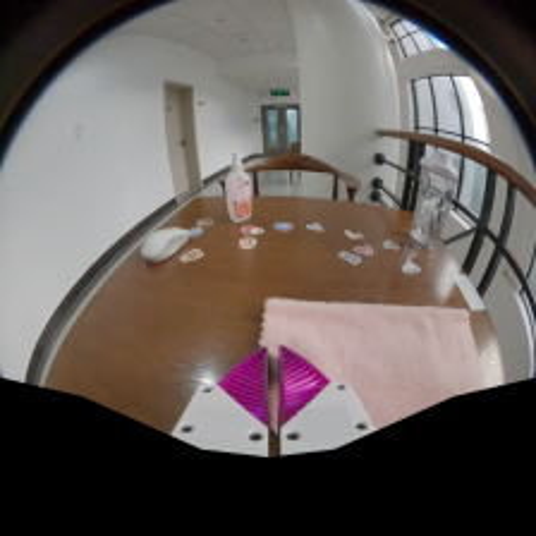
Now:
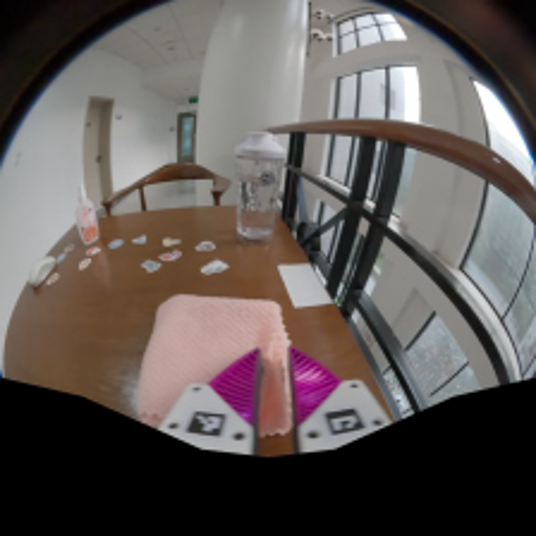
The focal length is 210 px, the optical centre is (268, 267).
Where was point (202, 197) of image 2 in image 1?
[308, 189]
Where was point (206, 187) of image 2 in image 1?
[312, 181]
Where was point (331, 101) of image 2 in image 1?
[410, 104]
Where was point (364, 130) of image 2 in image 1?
[491, 164]
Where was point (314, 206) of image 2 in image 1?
hidden
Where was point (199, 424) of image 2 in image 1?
on the gripper
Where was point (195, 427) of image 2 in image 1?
on the gripper
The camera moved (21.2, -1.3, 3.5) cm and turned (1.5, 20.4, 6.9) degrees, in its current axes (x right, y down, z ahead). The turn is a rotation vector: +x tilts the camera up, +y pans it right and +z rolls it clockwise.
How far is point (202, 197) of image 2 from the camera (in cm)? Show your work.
In image 1: (308, 189)
Lens distortion: too large to triangulate
Depth by eye ≈ 168.9 cm
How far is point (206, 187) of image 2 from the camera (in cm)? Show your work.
In image 1: (312, 181)
Lens distortion: too large to triangulate
Depth by eye ≈ 163.4 cm
